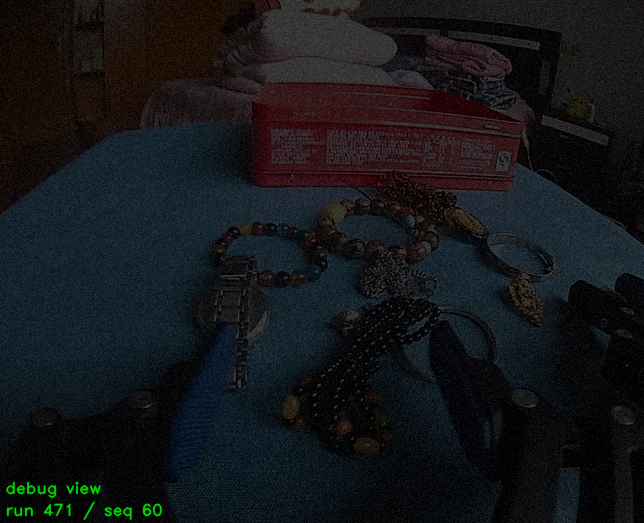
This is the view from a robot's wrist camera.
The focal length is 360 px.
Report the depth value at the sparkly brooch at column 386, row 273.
Around 18.0 cm.
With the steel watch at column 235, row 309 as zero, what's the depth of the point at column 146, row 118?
Around 197.9 cm.
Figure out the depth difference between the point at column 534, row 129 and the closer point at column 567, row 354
Around 173.7 cm.
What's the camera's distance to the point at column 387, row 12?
Around 275.8 cm.
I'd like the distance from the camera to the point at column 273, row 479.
Around 9.6 cm.
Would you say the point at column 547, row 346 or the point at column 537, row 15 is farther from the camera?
The point at column 537, row 15.
